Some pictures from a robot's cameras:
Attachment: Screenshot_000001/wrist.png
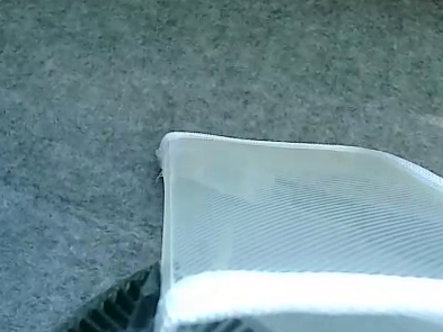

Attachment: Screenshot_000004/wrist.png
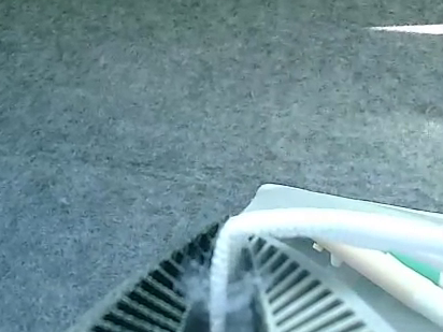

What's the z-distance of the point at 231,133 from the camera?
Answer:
31.9 centimeters
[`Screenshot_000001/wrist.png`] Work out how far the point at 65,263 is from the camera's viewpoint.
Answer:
26.1 centimeters
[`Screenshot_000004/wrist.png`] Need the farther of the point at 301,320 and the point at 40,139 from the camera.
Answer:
the point at 40,139
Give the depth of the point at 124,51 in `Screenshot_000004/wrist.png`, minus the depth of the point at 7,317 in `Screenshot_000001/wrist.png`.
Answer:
10.7 centimeters
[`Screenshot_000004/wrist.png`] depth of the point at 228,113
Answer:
32.5 centimeters
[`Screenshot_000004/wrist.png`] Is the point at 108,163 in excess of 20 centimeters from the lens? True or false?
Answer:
true
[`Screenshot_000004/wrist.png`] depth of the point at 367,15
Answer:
33.5 centimeters
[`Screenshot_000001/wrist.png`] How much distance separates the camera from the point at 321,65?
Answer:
32.6 centimeters
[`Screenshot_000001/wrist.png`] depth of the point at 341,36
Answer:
33.6 centimeters
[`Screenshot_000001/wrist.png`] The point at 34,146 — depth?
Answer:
28.6 centimeters
